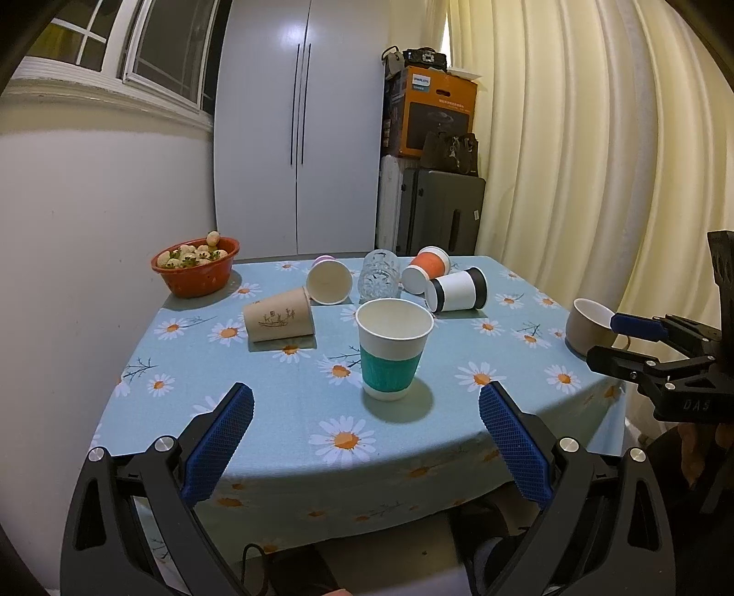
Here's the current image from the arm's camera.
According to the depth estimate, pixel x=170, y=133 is 76.4 centimeters from the camera.
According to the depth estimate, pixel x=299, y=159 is 145.8 centimeters from the camera.
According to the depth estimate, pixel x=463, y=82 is 114.3 centimeters from the camera.
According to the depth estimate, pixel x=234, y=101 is 116.6 centimeters from the camera.
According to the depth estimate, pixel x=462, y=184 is 124.7 centimeters from the camera.
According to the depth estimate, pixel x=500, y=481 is 37.5 centimeters from the camera.
